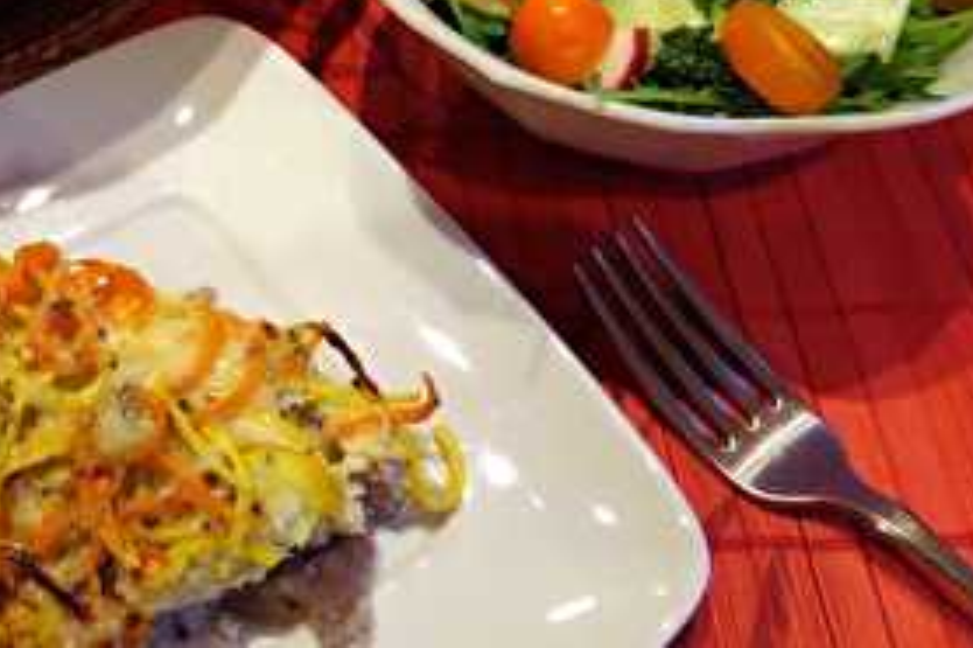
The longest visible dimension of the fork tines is 5 cm.
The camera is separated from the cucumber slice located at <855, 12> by 47 cm.
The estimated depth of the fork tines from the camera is 47 cm.
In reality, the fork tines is 2 cm wide.
